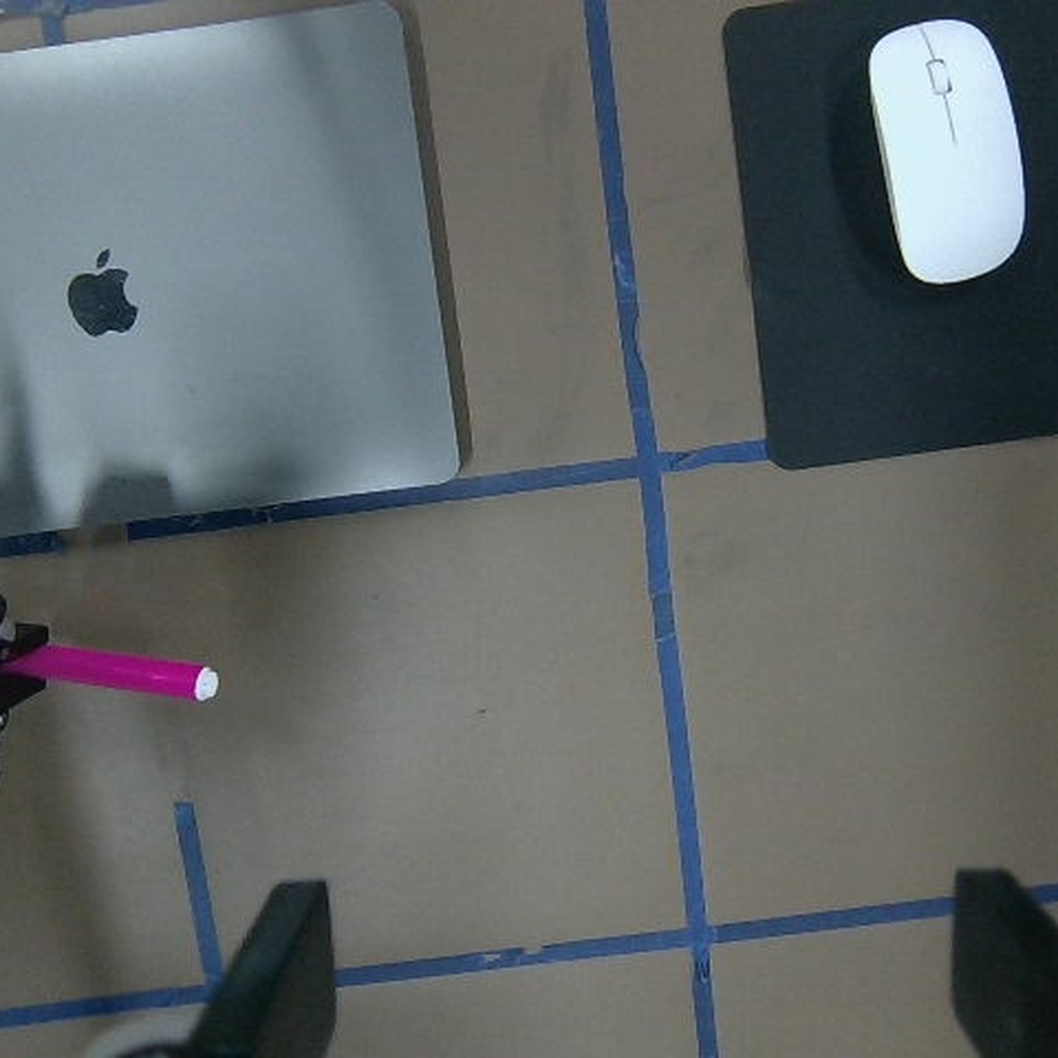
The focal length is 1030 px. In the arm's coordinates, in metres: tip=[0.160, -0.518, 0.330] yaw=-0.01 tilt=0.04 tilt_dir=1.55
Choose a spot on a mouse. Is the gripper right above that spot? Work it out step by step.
Mouse: pixel (944, 120)
Going straight down, the gripper lands at: (587, 602)
Gap right in the image ≈ 0.158 m
Gap up in the image ≈ 0.212 m
Image right, in the arm's axes = (cos(yaw), sin(yaw)) = (cos(-0.01), sin(-0.01)) = (1.000, -0.010)
Image up, in the arm's axes = (-sin(yaw), cos(yaw)) = (0.010, 1.000)
Move = gap right × image right + gap up × image up = 0.158 × (1.000, -0.010) + 0.212 × (0.010, 1.000) = (0.160, 0.210) m
New position = tip + move = (0.160, -0.518) + (0.160, 0.210) = (0.320, -0.308) m
Distance to move = √(0.160² + 0.210²) = 0.264 m
Lined up (within 0.02 m)? 0.264 ≥ 0.02, so no
